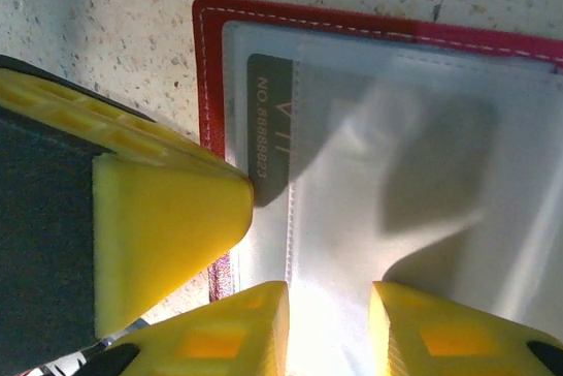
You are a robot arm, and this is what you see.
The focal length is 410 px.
Question: With a tolerance of 2 inches, is the gripper pointed at the grey credit card? Yes or no?
Answer: yes

Question: Would moving the gripper 0.6 inches in its pointing direction leave it still before the grey credit card? Yes or no?
Answer: yes

